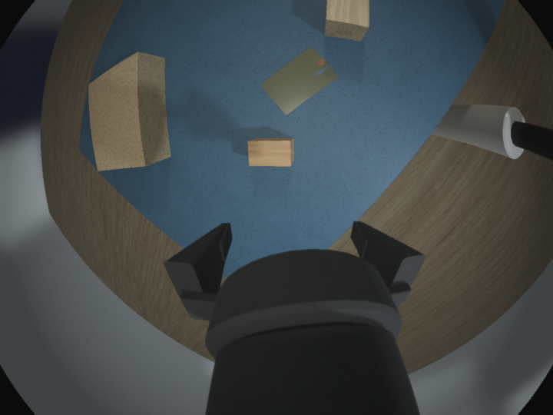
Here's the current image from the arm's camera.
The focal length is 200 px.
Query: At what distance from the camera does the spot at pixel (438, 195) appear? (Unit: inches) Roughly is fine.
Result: Its depth is about 42 inches.
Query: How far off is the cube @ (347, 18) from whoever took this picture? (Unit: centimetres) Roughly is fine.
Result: That's 13 centimetres.
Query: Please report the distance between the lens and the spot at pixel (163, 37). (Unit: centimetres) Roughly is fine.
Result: I'd estimate 20 centimetres.
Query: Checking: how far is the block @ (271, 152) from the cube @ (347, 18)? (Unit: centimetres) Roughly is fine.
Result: Close to 18 centimetres.
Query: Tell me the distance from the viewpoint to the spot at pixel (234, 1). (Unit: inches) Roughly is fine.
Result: Roughly 7 inches.
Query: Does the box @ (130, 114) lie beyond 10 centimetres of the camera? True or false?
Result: true
